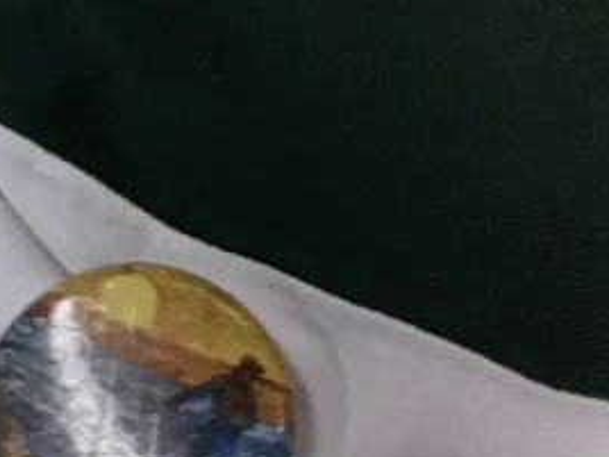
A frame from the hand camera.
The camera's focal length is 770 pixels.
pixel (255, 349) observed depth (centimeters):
10.7
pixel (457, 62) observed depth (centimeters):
9.5
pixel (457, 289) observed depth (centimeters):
9.7
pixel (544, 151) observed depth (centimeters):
8.9
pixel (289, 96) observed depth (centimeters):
11.0
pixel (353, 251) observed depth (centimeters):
10.5
